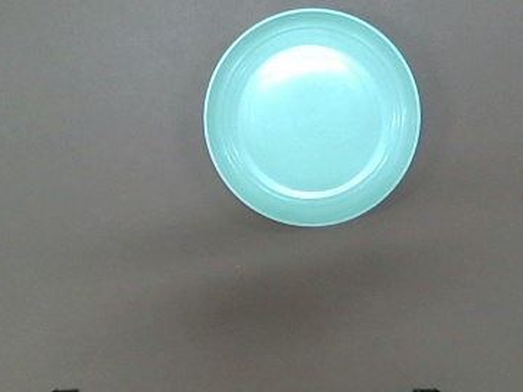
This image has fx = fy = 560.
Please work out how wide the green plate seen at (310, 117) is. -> 7.7 inches
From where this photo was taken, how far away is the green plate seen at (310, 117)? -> 20.6 inches
